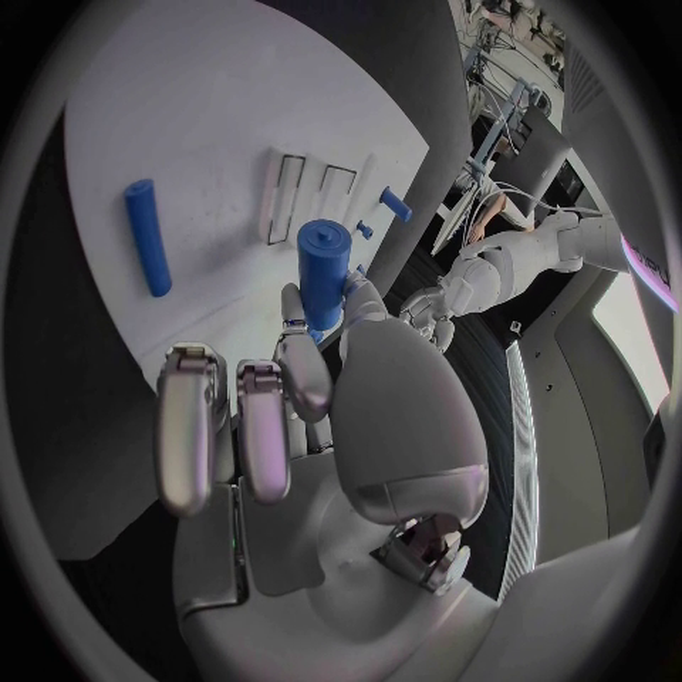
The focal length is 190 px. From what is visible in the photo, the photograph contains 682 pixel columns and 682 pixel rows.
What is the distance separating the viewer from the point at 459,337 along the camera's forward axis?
1.628 meters

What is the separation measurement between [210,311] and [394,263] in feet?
1.797

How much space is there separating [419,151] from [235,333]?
1.077 ft

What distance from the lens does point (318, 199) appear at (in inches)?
5.30

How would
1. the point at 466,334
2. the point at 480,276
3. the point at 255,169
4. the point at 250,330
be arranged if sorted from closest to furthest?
the point at 255,169, the point at 250,330, the point at 480,276, the point at 466,334

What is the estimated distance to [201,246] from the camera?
9.9 cm

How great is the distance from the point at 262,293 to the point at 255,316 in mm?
24

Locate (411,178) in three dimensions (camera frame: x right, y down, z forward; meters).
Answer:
(0.127, -0.217, 0.260)

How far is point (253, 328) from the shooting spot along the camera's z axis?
0.203 m

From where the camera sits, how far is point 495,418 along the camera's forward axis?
1384 millimetres

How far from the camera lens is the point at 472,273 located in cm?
29.3

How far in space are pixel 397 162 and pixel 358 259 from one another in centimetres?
13.9

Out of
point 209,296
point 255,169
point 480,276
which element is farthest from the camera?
point 480,276

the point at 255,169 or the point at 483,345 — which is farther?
the point at 483,345

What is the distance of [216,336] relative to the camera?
159 mm

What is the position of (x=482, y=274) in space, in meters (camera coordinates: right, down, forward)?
(0.274, -0.097, 0.285)

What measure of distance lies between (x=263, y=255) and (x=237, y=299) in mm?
40

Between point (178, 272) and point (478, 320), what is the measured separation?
2.886 metres

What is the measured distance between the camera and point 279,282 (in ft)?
0.628

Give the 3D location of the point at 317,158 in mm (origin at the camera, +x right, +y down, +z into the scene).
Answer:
(-13, -101, 108)

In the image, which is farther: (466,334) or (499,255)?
(466,334)

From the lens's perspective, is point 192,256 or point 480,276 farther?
point 480,276

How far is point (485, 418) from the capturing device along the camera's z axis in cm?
129.9
